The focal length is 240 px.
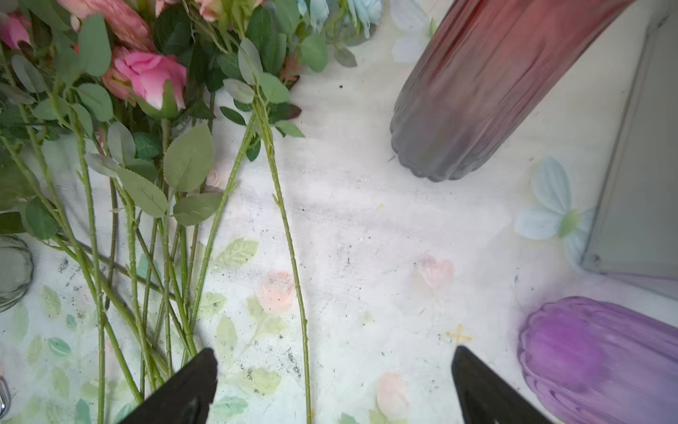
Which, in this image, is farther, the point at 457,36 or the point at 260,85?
the point at 260,85

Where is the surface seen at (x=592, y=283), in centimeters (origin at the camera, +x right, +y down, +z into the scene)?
(26.3, 5.8, 23.9)

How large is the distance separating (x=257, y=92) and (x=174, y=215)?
0.152m

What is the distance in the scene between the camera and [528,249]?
249mm

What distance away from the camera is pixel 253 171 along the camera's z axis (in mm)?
291

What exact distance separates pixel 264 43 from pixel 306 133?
0.093 metres

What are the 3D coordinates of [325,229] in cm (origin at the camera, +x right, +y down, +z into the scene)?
(-0.8, 0.8, 27.5)

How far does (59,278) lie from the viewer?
30.8 centimetres

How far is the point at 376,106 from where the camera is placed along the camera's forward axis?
0.280m

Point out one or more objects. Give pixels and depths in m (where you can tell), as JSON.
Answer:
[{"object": "single green stem", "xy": [293, 257], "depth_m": 0.257}, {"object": "purple vase", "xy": [601, 360]}]

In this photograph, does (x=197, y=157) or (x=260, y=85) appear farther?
(x=197, y=157)

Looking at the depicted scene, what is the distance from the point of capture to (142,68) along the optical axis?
0.760ft

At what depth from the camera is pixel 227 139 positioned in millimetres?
298

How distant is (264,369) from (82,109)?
32.4cm

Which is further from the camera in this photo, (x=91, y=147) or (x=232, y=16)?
(x=91, y=147)

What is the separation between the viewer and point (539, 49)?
0.108m

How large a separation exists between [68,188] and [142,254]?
5.55 inches

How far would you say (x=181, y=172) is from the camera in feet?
0.846
